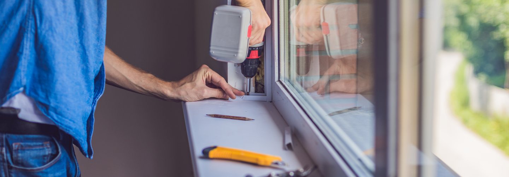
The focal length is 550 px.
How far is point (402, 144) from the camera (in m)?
0.745
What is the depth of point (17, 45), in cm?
116.7
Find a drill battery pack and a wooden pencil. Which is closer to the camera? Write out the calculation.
Drill battery pack: at (230, 33), depth ≈ 103.9 cm
Wooden pencil: at (230, 117), depth ≈ 126.8 cm
Compare the depths: 103.9 < 126.8
Answer: drill battery pack
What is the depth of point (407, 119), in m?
0.740
